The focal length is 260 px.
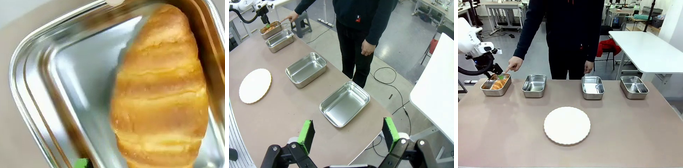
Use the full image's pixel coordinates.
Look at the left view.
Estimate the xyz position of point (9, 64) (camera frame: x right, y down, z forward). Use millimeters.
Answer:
(-83, -16, 200)

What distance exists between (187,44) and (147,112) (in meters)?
0.050

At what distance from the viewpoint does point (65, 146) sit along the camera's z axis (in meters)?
0.183

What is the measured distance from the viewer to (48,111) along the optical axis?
18.2cm

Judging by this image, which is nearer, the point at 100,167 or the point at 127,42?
the point at 127,42

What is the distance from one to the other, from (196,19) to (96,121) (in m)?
0.107

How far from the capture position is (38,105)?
0.175 m

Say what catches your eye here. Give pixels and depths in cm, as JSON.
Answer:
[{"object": "bread", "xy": [160, 101], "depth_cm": 16.0}]

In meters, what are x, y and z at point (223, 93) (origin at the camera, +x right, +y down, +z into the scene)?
(0.078, 0.007, 0.176)

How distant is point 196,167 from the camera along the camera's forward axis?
0.218 meters

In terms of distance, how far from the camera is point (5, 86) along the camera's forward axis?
0.204 meters

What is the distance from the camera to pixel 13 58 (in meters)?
0.145

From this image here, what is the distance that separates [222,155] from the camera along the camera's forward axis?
0.691 feet

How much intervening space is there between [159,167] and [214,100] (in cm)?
7.0

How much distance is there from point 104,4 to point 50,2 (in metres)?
0.071

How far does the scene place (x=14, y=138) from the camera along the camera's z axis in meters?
0.215

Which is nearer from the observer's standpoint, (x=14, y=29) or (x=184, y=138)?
(x=184, y=138)

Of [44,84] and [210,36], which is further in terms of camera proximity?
[44,84]
